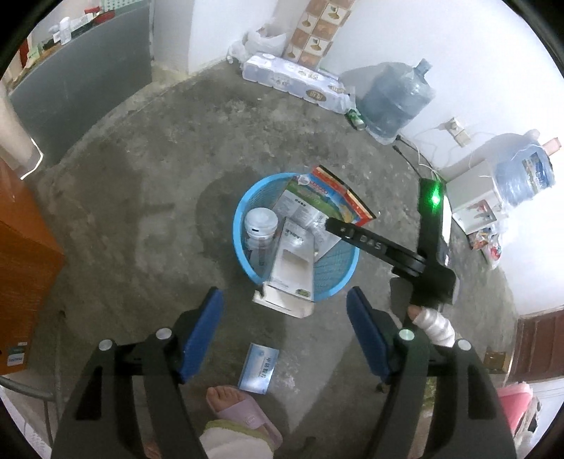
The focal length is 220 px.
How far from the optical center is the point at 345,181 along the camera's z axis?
2.546 ft

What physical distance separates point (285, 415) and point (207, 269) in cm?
48.4

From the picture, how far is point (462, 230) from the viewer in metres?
1.027

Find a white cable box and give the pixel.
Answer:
[290,272]

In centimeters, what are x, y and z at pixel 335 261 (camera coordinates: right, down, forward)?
(11.7, 5.0, 46.7)

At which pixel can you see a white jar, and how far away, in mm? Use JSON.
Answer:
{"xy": [259, 226], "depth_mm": 422}

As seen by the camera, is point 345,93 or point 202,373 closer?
point 202,373

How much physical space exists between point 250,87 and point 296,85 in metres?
0.204

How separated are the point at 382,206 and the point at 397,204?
0.100 metres

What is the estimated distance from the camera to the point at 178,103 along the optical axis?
665mm

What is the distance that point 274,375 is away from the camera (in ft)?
1.682

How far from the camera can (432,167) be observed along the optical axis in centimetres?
108.7

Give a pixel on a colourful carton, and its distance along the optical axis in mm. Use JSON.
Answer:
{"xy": [327, 197], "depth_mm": 425}

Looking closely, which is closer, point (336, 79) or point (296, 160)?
point (296, 160)

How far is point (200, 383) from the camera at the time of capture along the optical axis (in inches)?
17.66

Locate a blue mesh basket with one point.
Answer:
(338, 278)

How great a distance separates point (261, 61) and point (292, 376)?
120.5 cm

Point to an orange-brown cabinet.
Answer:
(25, 254)

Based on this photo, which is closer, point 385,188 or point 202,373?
point 202,373

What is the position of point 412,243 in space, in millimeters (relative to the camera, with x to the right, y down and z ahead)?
(547, 22, 802)

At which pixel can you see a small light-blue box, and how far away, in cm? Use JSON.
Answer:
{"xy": [259, 367], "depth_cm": 48.5}

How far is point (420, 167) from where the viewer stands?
1017mm

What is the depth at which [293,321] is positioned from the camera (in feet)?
1.884
